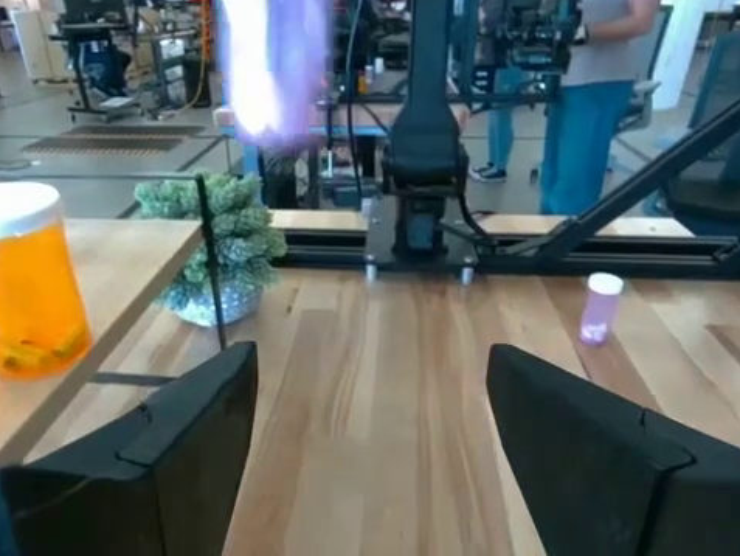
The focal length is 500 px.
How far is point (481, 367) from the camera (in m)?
0.431
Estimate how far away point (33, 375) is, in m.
0.205
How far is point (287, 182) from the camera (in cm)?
220.7
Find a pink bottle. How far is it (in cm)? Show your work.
Location: (604, 283)
Edge pixels: (595, 344), (607, 274)
Size in pixels = √((607 - 595)² + (344 - 274)²) = 71 px
True size ≈ 6.6 cm
Distance from the camera = focal length · true size / size in pixels = 500 · 6.6 / 71 = 46.5 cm
